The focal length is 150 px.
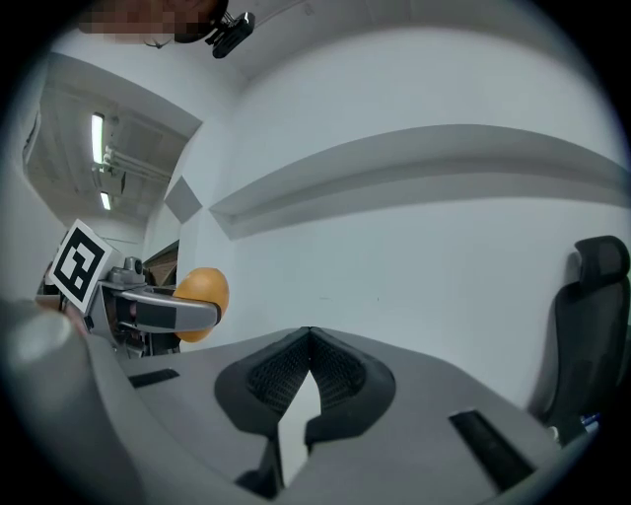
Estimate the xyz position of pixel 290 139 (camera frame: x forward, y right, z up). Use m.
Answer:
(0.463, -0.088, 0.409)

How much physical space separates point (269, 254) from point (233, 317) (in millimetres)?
425

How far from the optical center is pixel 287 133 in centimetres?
47.8

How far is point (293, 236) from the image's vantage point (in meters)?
0.591

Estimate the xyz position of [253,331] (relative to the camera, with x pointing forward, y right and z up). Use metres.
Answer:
(0.630, -0.288, -0.379)

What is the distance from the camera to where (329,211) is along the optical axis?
1.740 ft

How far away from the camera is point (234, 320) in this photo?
706 mm

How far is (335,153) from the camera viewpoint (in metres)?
0.399

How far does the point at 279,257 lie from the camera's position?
60.9 centimetres

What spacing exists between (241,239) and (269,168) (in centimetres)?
42.2

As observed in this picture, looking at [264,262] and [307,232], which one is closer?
[307,232]

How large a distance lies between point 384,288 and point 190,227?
1.019 m

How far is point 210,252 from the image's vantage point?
2.274 feet

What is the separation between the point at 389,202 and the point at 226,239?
825 millimetres

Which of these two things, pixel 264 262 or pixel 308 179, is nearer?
pixel 308 179

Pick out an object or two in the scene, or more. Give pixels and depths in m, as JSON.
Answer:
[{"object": "food", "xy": [205, 283], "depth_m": 0.129}, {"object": "ledge", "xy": [413, 162], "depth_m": 0.404}]

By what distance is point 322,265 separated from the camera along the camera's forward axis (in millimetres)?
517
